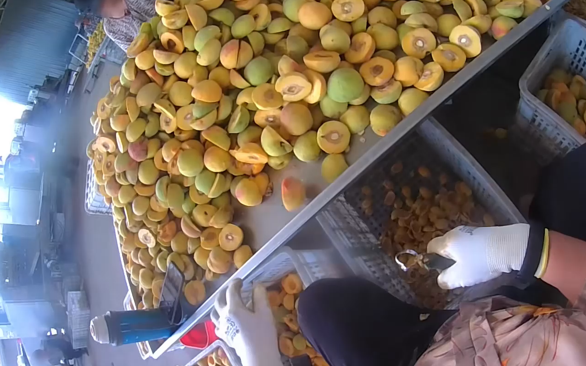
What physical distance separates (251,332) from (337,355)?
0.555 feet

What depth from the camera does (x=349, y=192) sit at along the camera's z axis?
939 mm

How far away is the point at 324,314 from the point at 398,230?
434mm

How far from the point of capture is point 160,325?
634mm

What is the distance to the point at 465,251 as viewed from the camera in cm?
28.2

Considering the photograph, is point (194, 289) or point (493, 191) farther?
point (194, 289)

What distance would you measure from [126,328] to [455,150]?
35.57 inches

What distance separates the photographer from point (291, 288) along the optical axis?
0.855 meters

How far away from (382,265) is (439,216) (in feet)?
0.707

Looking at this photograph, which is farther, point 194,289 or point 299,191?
point 194,289

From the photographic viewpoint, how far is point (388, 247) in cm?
79.2

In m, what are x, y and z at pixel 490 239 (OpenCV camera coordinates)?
(0.223, 0.057, 0.259)

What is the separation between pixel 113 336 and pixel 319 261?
64.1 centimetres

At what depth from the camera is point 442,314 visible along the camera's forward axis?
0.411 meters

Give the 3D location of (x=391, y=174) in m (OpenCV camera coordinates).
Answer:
(0.305, -0.030, 0.847)

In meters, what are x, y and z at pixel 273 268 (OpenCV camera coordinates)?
(-0.059, 0.245, 0.794)

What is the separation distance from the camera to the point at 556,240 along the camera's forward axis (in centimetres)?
20.7

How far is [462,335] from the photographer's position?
256 millimetres

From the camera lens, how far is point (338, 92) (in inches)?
18.66

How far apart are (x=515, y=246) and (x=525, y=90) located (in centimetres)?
41.4
